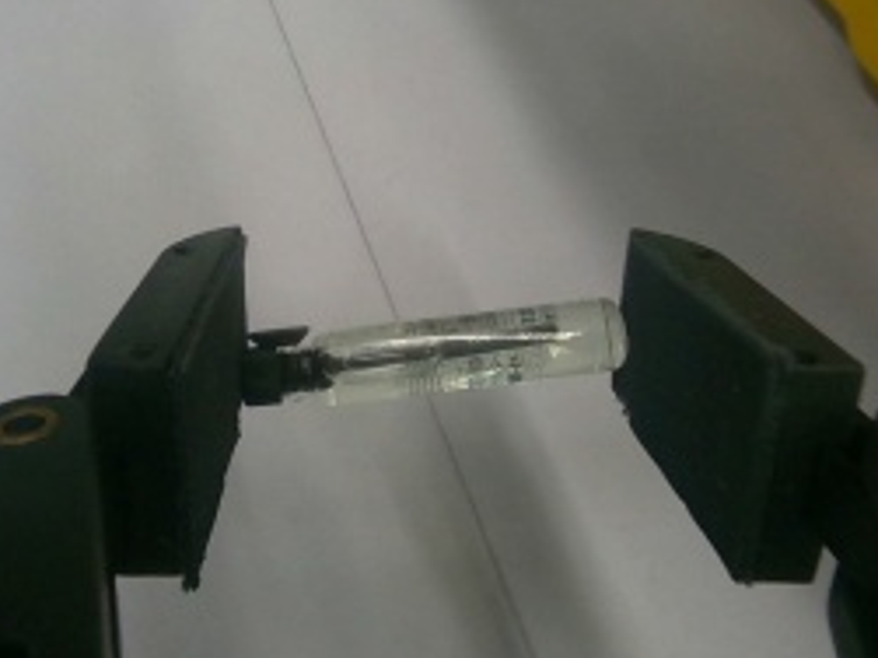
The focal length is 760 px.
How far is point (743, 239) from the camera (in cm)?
15.6
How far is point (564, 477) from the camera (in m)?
0.135
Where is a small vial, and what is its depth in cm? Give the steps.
Location: (498, 348)
Edges: (317, 371), (622, 333)
Size in pixels = sqrt((622 - 317)**2 + (371 - 333)**2) = 307 px
Actual size ~ 3.5 cm
Depth = focal length * actual size / size in pixels = 760 * 3.5 / 307 = 8.7 cm
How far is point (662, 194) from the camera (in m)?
0.161
